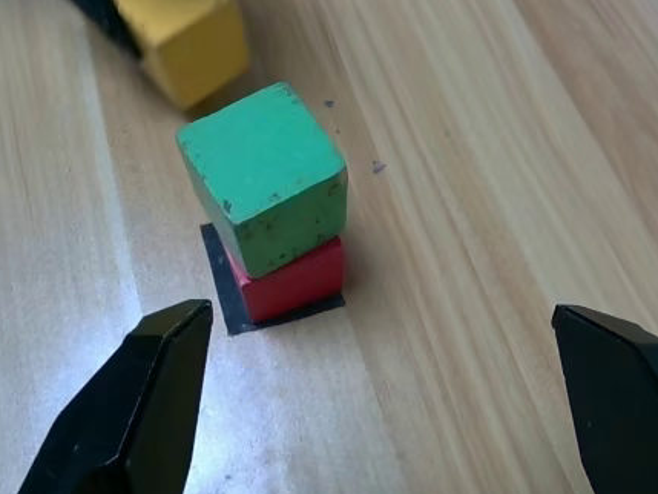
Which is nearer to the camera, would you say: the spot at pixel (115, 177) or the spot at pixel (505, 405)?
The spot at pixel (505, 405)
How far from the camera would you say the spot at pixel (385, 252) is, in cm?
Approximately 26.2 cm
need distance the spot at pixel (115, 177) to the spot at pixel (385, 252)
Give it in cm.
Approximately 12.8 cm
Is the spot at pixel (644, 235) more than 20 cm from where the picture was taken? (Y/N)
Y
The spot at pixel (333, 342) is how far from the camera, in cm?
Approximately 24.2 cm
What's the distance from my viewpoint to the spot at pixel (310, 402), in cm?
Approximately 23.0 cm
